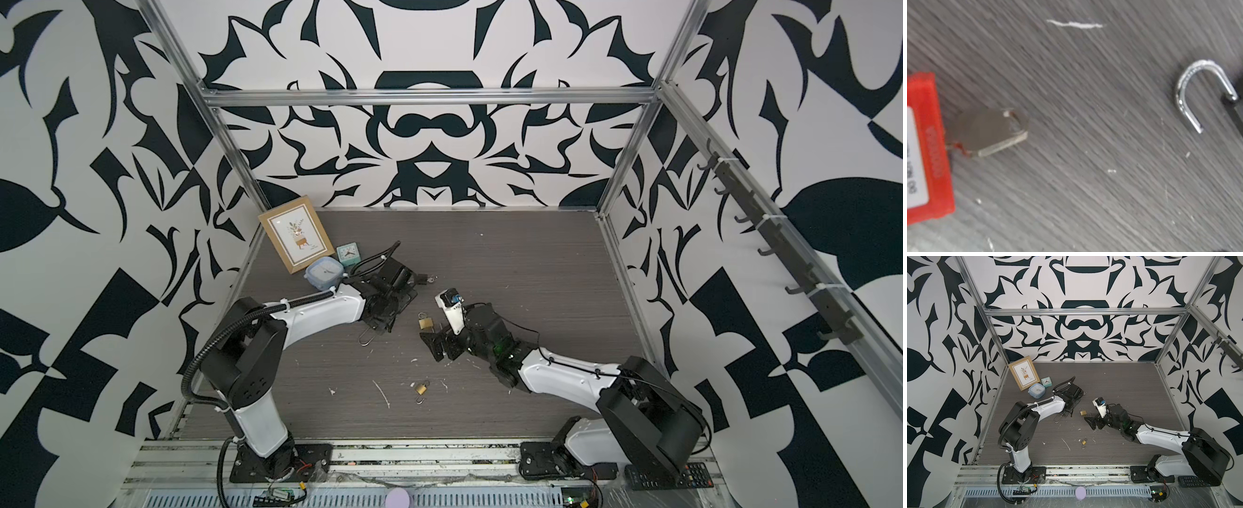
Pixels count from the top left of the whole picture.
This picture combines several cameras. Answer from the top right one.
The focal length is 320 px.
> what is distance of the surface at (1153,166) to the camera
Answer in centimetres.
15.4 centimetres
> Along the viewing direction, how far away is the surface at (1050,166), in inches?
5.1 inches
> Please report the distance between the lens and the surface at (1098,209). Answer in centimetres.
14.6 centimetres
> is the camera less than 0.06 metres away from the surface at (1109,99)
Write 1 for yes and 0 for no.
0
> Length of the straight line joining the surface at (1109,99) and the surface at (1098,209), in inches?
1.8 inches
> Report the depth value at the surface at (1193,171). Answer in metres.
0.166 metres
